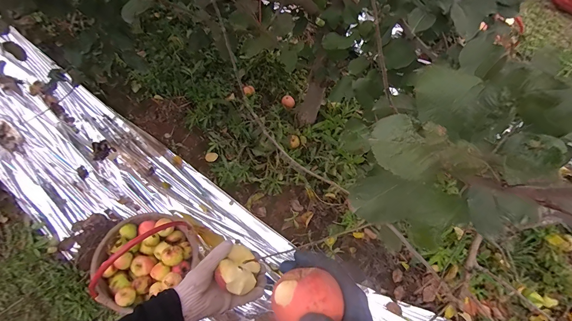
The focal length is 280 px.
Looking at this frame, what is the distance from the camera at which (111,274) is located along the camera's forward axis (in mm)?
1082

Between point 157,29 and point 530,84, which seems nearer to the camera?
point 530,84

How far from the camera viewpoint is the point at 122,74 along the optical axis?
153.3 centimetres

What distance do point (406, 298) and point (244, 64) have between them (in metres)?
1.503

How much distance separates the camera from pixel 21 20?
61.01 inches

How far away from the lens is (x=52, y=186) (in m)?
1.347

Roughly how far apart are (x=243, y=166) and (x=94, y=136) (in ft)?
2.710

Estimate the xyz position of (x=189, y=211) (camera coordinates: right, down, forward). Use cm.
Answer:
(-44.7, 23.8, 130.9)

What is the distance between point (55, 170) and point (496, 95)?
1.754 meters

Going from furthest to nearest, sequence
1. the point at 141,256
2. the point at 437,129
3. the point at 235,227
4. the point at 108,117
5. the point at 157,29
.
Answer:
the point at 157,29 > the point at 108,117 > the point at 235,227 > the point at 141,256 > the point at 437,129

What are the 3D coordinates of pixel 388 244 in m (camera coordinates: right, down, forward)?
(0.449, 0.366, 1.232)

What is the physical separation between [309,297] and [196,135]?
4.216 ft

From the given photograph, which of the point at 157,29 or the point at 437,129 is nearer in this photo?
the point at 437,129

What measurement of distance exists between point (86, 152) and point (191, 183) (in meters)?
0.615

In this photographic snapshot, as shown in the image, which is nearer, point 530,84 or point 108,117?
point 530,84

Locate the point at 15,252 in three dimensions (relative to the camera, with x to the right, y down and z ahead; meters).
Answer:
(-1.160, 0.393, 1.210)

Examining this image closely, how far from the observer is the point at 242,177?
1.349m

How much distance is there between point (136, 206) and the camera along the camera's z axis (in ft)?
4.434

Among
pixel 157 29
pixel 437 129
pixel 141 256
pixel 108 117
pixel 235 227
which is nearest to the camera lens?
pixel 437 129

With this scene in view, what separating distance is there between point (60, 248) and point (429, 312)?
1.587 m

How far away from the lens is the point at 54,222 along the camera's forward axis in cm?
128.9

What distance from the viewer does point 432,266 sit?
1186mm

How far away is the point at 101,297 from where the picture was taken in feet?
3.362
